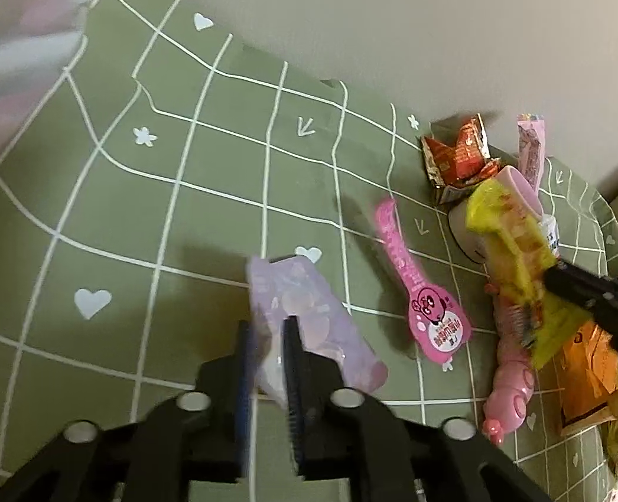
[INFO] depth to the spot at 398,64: 0.244 m
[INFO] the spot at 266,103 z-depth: 0.216 m
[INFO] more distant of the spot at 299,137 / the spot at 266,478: the spot at 299,137
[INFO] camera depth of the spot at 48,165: 0.118 m
